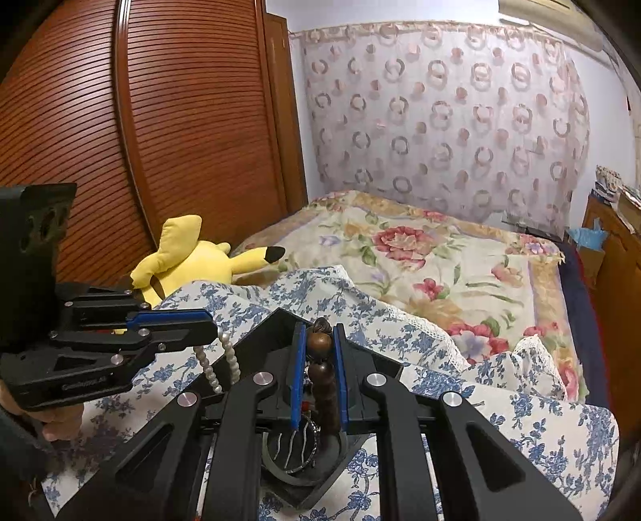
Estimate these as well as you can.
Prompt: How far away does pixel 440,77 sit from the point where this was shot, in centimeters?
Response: 117.1 centimeters

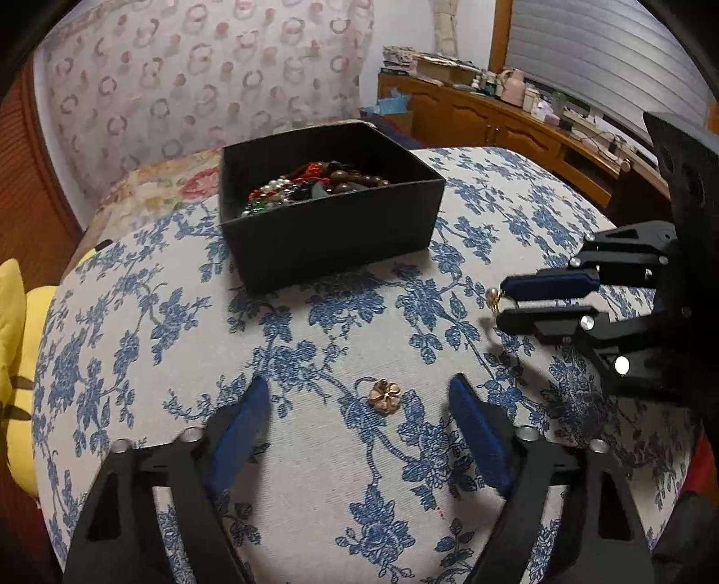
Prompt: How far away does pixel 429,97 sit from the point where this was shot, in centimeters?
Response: 134.7 centimeters

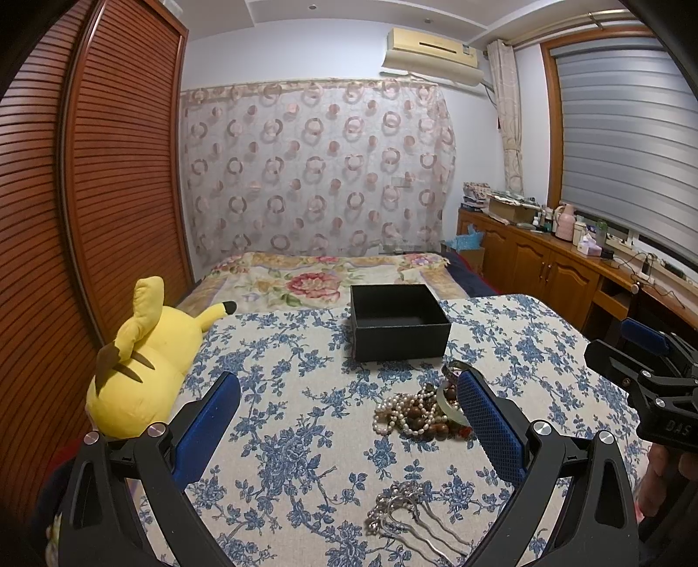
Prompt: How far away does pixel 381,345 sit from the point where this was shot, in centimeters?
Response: 34.3 centimeters

